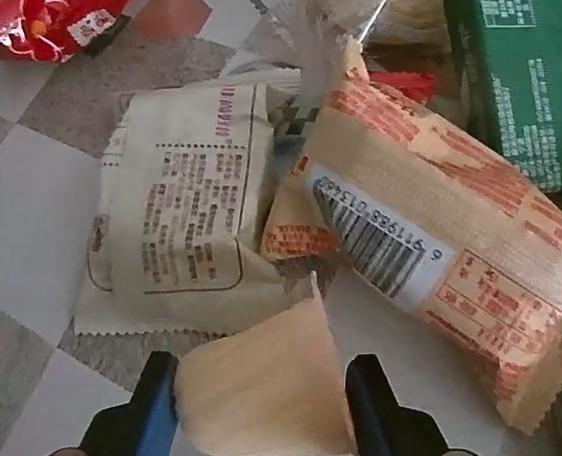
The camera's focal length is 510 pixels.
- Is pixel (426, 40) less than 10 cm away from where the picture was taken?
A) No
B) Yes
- A
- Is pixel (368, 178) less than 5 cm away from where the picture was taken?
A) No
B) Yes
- A
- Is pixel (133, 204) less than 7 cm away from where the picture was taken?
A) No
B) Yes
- A
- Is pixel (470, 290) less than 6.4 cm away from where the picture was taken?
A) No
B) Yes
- A
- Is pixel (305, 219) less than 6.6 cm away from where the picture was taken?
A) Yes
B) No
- B
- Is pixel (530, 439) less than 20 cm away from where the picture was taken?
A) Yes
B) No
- A
